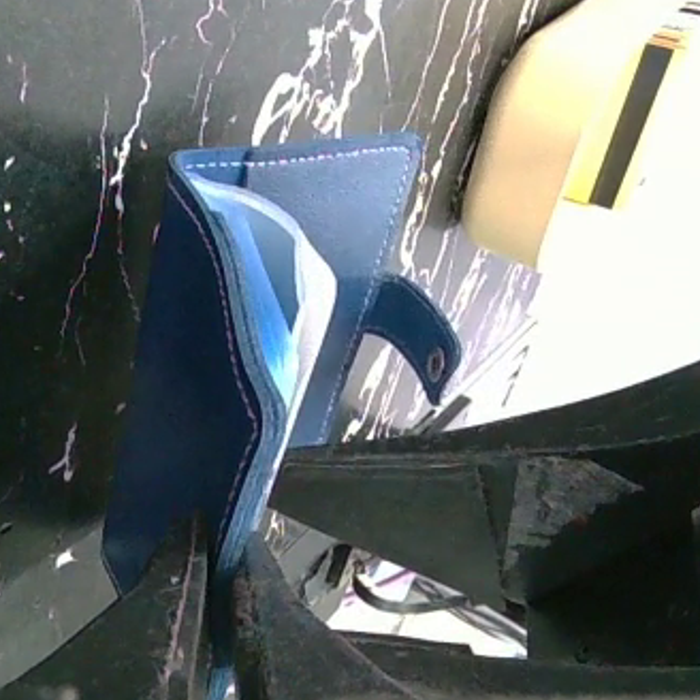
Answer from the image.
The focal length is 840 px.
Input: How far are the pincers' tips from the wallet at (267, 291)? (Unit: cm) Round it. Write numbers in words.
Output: four centimetres
